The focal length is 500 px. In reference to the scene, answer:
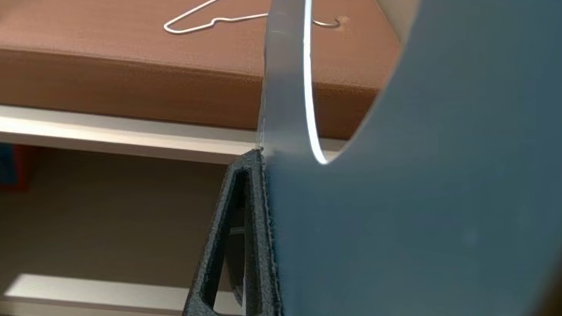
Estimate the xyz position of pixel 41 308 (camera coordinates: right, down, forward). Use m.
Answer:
(-0.432, 0.271, 0.829)

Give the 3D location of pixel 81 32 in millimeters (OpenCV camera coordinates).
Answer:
(-265, -167, 642)

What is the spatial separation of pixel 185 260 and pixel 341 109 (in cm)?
45.5

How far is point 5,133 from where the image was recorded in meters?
0.60

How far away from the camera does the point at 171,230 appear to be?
1.00 metres

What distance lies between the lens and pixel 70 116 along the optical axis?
0.64 metres

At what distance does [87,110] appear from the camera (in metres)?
0.65

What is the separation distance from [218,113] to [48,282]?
18.54 inches

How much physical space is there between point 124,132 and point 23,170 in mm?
468

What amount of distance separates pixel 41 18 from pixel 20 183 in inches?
18.18

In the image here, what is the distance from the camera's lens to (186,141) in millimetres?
652

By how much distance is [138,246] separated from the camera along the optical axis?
0.95 m

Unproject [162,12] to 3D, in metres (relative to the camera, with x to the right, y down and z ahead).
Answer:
(-0.176, -0.214, 0.732)

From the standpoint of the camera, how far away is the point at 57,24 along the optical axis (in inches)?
25.59

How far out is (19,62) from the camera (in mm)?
607

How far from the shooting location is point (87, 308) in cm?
83.8
